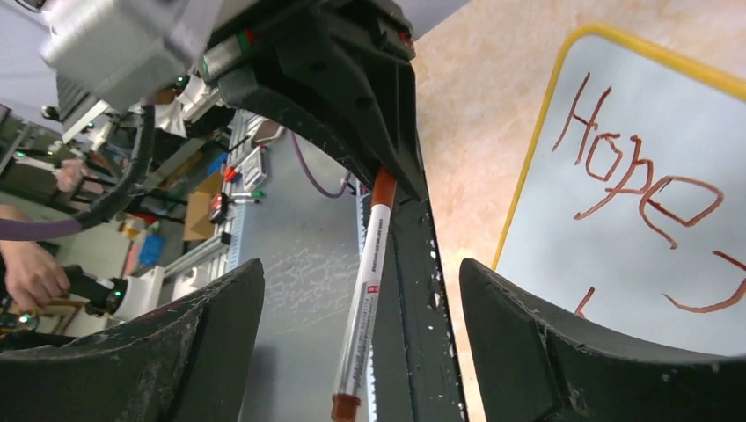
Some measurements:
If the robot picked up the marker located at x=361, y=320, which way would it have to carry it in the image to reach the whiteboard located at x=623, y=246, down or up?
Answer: up
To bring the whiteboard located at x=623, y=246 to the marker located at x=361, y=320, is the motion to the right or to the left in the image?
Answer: left
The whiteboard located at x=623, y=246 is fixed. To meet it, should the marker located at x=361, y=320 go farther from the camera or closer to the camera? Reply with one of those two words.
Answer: farther
